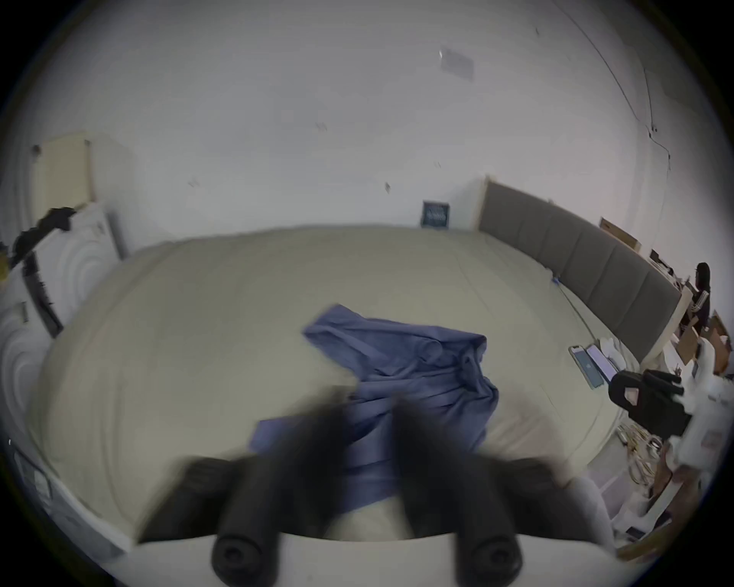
- Between pixel [303, 198] and pixel [270, 357], what's closest to the camera?
= pixel [270, 357]
- Pixel [249, 305] — depth (cm)? Just the number.
= 44.0
- What's the distance from my viewpoint to pixel [366, 195] (cm)? Just the number.
= 102.2
- Between pixel [360, 219] and pixel [377, 407], which is at greater depth?
= pixel [360, 219]
- How far is pixel [377, 407] away from pixel [456, 180] (cm)? Just the number.
= 124.1
- Work out how far pixel [456, 180] is from the camera's viewpoint. (Unit: cm) Just the number.
= 106.7
